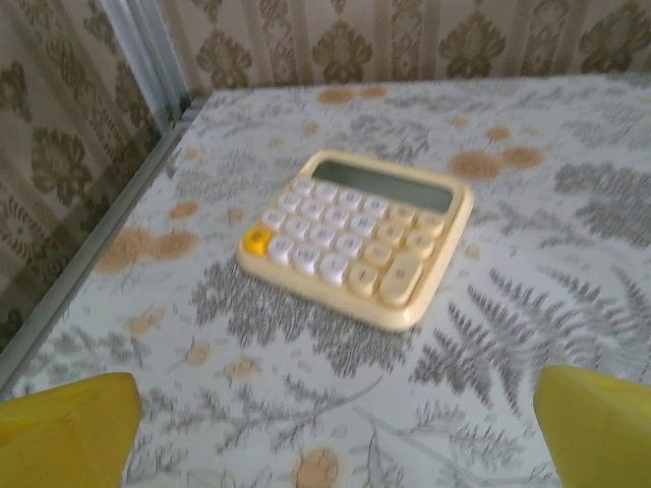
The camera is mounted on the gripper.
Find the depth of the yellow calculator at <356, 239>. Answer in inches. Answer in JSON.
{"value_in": 9.5}
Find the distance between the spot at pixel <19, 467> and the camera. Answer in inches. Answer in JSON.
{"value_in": 2.4}
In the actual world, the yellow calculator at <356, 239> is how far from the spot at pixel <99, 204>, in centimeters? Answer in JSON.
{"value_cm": 29.3}
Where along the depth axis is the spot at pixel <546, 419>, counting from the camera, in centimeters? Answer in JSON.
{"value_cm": 8.9}
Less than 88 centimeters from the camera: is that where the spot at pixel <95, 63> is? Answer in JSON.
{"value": true}
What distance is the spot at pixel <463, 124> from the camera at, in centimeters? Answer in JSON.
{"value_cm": 36.3}
